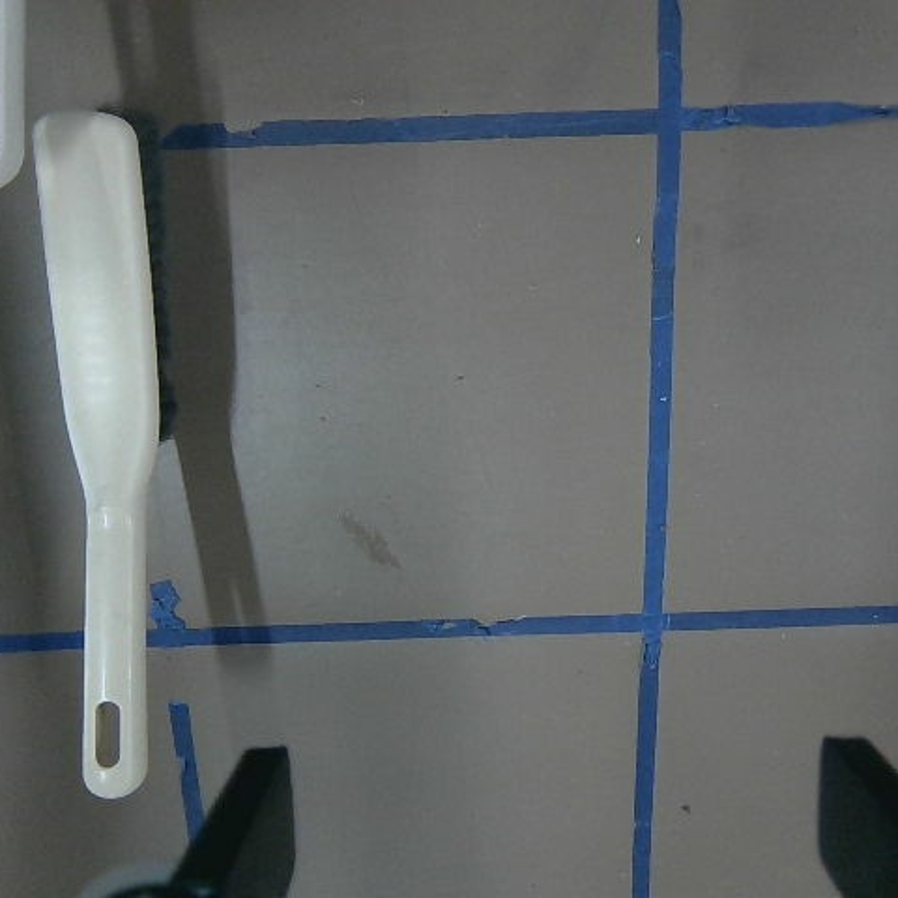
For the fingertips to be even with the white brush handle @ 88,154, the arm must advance 18.1 centimeters.
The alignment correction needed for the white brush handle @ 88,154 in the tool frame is 16.0 centimeters left and 14.9 centimeters up.
